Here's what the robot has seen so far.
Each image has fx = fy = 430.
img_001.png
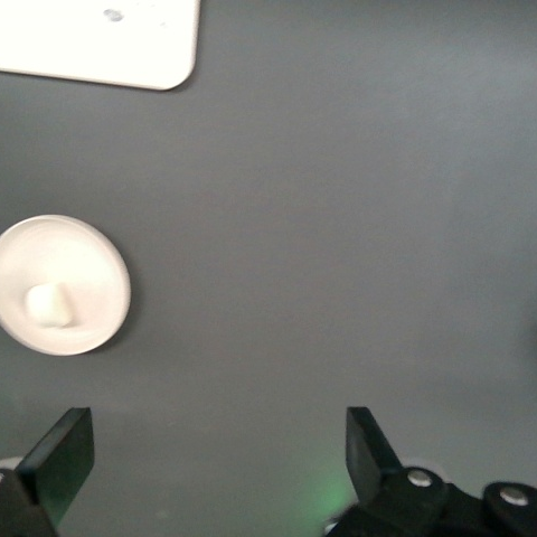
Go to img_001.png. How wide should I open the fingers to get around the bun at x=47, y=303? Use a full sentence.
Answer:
To grasp the bun at x=47, y=303, the gripper must open about 5.3 cm.
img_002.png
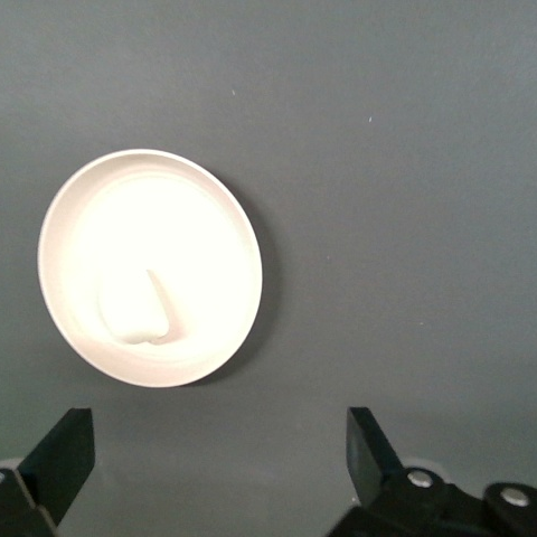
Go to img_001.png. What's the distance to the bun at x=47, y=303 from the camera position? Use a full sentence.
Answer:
The range from the camera to the bun at x=47, y=303 is 58.3 cm.
